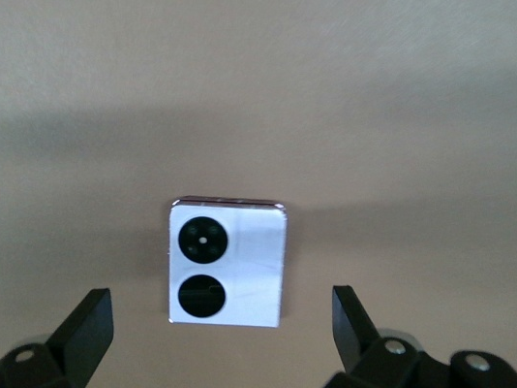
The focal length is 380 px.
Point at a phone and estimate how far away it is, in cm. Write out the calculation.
Position in the image: (227, 242)
Edges: (169, 258), (283, 264)
Span in pixels = √((283 − 169)² + (264 − 258)²) = 114 px
True span ≈ 7.0 cm
Distance = focal length × true span ÷ span in pixels = 380 × 7.0 ÷ 114 = 23.3 cm
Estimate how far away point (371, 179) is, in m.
0.239
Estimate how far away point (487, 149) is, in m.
0.234
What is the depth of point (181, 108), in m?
0.233
